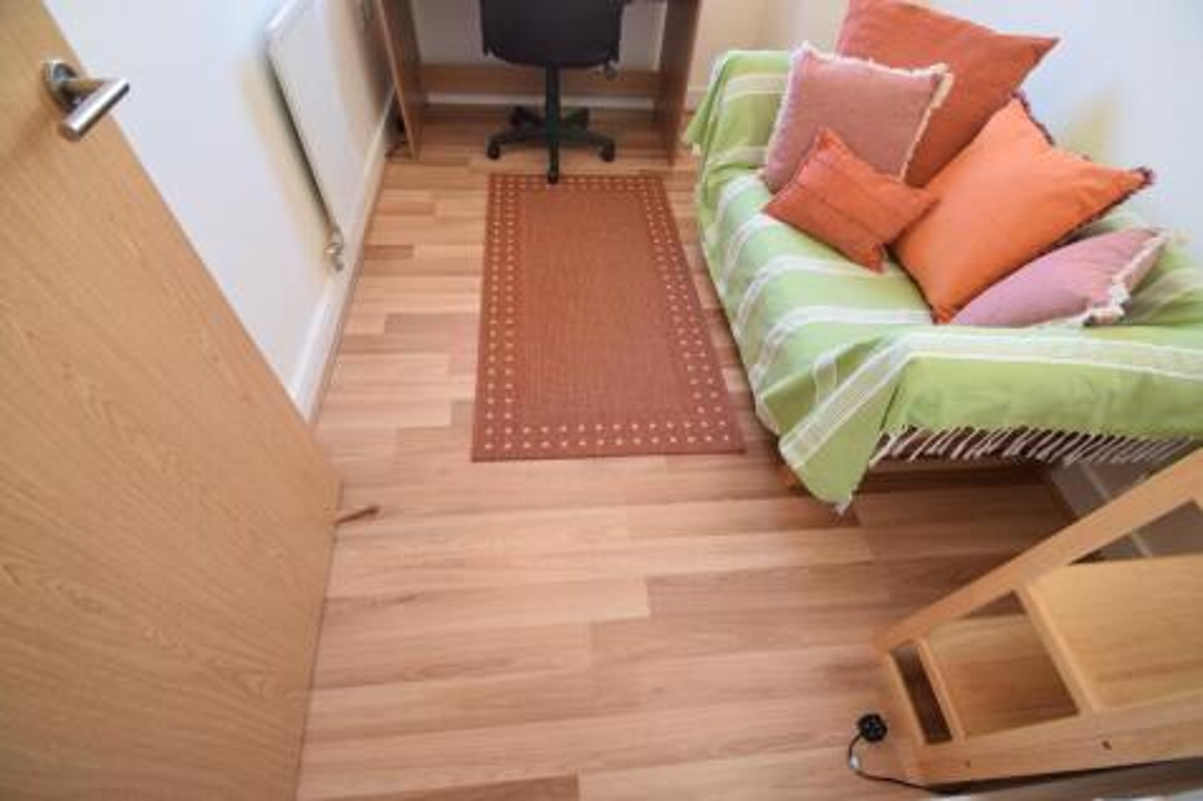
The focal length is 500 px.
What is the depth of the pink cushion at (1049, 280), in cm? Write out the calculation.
Edge pixels: (950, 320), (1155, 262)
Real size ≈ 54.6 cm
Size in the image = sqrt((1155 - 950)^2 + (320 - 262)^2) = 213 px
Distance = focal length * real size / size in the image = 500 * 54.6 / 213 = 128.2 cm
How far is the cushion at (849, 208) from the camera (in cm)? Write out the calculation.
Edge pixels: (796, 170), (900, 235)
Real size ≈ 37.0 cm
Size in the image = sqrt((900 - 796)^2 + (235 - 170)^2) = 123 px
Distance = focal length * real size / size in the image = 500 * 37.0 / 123 = 150.4 cm
